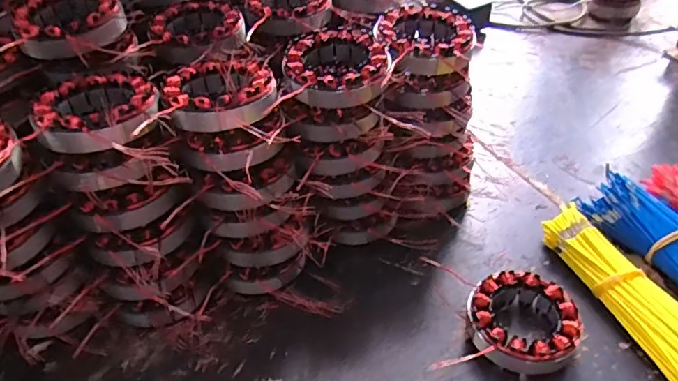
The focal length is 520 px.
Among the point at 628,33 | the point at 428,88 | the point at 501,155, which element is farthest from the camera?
the point at 628,33

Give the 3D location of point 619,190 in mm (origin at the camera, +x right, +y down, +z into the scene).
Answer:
(276, 0, 512)

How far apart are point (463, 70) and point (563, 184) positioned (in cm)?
22.4

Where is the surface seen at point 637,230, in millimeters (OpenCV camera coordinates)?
(283, 38, 491)

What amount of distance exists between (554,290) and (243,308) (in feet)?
0.876

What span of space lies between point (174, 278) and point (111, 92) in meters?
0.155

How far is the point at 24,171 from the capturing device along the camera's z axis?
36.1cm

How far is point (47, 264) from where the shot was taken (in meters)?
0.384

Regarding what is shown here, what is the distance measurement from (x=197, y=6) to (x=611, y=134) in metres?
0.524

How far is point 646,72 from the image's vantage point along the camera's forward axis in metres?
0.809

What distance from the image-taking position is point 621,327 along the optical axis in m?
0.434

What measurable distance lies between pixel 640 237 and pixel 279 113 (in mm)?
356

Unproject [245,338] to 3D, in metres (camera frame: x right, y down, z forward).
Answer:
(-0.079, 0.124, 0.434)

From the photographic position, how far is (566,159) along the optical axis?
2.026 feet

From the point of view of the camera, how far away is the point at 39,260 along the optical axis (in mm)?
382

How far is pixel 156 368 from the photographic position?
0.415 m

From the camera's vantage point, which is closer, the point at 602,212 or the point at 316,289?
the point at 316,289

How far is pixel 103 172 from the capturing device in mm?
366

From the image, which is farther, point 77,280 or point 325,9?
point 325,9

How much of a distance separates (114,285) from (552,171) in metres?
0.476

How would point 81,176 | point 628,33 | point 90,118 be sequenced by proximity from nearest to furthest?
point 81,176
point 90,118
point 628,33

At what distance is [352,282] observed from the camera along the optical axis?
1.579 ft

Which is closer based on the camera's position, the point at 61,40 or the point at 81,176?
the point at 81,176
